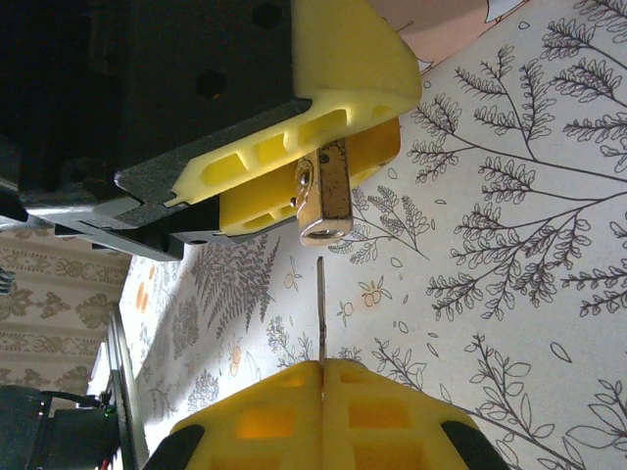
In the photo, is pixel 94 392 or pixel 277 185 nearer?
pixel 277 185

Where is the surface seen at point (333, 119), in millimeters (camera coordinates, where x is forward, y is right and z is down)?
(85, 4, -25)

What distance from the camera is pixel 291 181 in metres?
0.112

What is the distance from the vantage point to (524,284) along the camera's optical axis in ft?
0.333

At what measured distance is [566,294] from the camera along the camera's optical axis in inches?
3.64

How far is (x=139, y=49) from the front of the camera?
2.88 inches

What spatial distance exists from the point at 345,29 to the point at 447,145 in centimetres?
7.1

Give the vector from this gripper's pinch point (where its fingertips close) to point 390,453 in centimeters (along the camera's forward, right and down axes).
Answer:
(-3.5, 1.0, -0.2)

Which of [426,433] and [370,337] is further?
[370,337]

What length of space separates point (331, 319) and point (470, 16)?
0.411 feet

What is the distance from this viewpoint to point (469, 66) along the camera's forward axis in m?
0.134

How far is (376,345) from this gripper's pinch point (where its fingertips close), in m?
0.052

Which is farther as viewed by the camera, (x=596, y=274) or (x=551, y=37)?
(x=551, y=37)

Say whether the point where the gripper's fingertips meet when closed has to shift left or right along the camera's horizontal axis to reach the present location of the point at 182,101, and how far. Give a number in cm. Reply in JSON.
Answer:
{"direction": "left", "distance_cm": 2.6}

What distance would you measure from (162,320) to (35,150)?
1.146 ft

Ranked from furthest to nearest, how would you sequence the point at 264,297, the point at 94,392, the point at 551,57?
the point at 94,392
the point at 264,297
the point at 551,57

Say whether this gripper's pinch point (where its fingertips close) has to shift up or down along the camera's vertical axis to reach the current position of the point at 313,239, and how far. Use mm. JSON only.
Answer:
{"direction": "up", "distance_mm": 34}

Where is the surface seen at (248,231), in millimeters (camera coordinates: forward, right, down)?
(126, -22, -1)

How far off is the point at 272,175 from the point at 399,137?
3.9 cm

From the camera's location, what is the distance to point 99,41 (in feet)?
0.262

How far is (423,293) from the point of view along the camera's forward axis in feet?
0.420

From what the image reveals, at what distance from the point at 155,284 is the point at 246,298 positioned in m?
0.260

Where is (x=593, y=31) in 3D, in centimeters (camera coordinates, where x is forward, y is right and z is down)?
(10.2, 7.4, -5.4)

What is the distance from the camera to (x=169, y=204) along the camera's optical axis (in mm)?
87

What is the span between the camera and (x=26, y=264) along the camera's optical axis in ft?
2.055

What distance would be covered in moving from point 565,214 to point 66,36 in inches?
4.87

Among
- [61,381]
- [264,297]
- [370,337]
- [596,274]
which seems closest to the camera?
[596,274]
